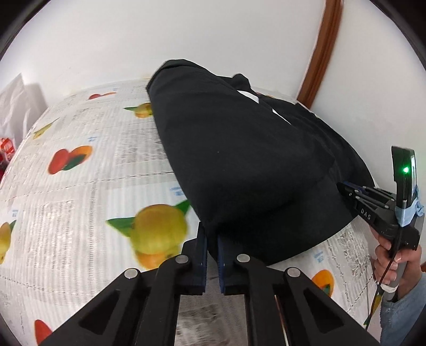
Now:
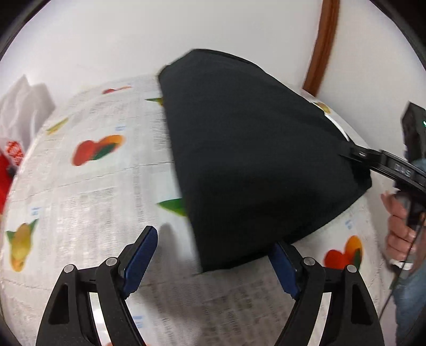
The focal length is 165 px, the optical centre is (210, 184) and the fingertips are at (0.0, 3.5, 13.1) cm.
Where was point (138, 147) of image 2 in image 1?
[102, 160]
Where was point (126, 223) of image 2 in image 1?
[79, 236]
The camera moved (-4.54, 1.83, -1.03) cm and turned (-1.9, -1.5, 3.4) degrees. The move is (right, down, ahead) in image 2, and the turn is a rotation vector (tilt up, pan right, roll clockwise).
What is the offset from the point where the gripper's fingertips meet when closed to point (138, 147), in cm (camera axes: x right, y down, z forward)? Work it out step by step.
Match in image 1: (102, 160)
Lens distortion: too large to triangulate
Estimated depth ≈ 19.1 cm
Right of the camera ≈ -9.3 cm
Down from the camera ≈ -4.7 cm
From the fingertips = (right, down, depth) - fingertips = (-9.3, -4.7, 19.1) - (0.0, 3.5, 13.1) = (-9.3, -8.2, 6.0) cm
Between the fingers? no
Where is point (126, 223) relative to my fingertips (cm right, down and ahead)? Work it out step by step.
Match in image 1: (79, 236)
Lens distortion: too large to triangulate
Estimated depth ≈ 13.0 cm
Right of the camera ≈ -7.6 cm
Down from the camera ≈ 3.6 cm
From the fingertips = (right, down, depth) - fingertips = (-7.6, 3.6, 13.0) - (0.0, 3.5, 13.1) = (-7.6, 0.1, -0.1) cm
Between the fingers? no
